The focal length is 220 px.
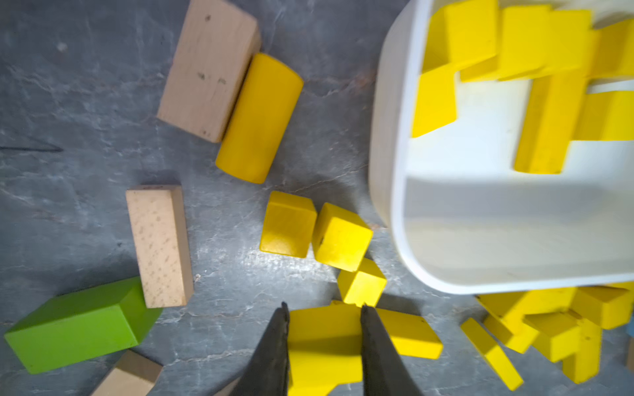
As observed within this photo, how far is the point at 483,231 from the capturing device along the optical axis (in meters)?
0.178

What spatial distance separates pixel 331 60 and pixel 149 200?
0.136 m

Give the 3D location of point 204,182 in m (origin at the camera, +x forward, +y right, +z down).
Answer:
(0.147, -0.076, -0.007)

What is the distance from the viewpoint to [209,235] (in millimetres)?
156

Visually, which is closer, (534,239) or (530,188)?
(534,239)

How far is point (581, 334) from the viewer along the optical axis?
0.729 ft

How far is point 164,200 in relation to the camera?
0.132 m

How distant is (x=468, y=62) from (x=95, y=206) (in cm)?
23.6

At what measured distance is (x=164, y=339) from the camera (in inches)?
6.67

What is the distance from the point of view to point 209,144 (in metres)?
0.142

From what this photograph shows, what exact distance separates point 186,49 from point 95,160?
3.56 inches

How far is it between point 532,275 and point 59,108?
0.927 feet

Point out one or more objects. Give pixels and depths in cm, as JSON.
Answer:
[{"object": "small yellow block", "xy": [324, 337], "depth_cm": 8.6}, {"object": "tub", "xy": [398, 206], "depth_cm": 10.0}]

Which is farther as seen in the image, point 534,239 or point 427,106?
point 534,239

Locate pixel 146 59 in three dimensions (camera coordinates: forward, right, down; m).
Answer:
(0.126, -0.098, -0.072)

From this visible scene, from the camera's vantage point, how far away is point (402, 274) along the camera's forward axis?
0.191 m

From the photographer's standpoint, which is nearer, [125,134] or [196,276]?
[125,134]

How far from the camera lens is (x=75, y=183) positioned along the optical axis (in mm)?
135
